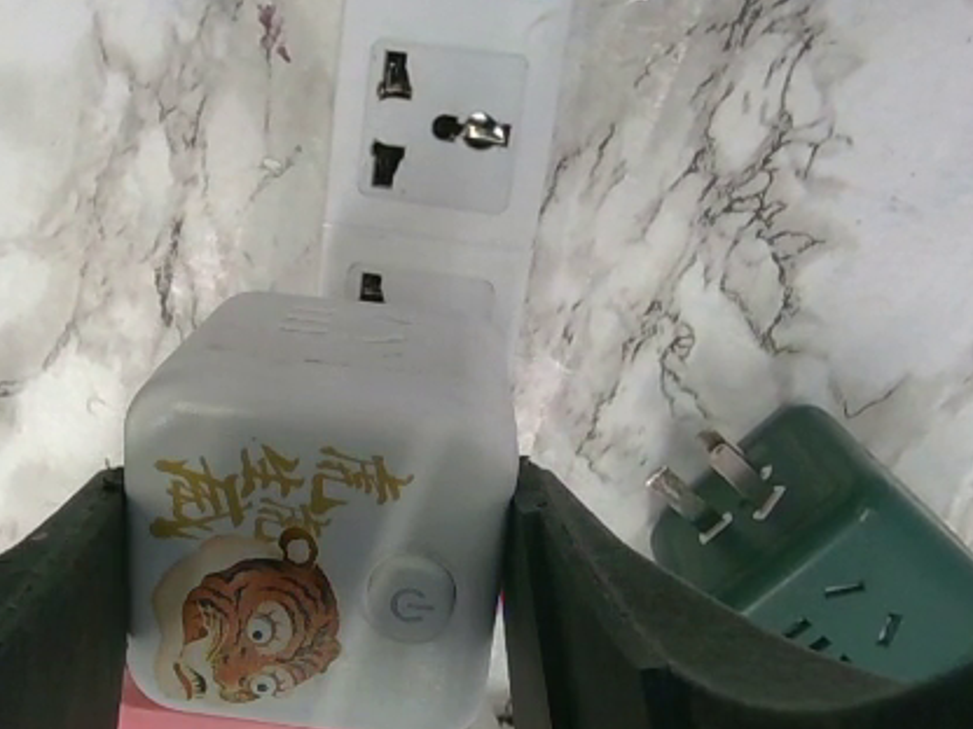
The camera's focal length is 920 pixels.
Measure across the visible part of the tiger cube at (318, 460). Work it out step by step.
Real size ≈ 7.2 cm
Endpoints: (284, 724), (340, 302)
Size in pixels = √((340 - 284)² + (724 - 302)²) = 426 px
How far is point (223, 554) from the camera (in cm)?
13.4
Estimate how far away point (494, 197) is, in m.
0.206
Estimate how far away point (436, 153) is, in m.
0.204
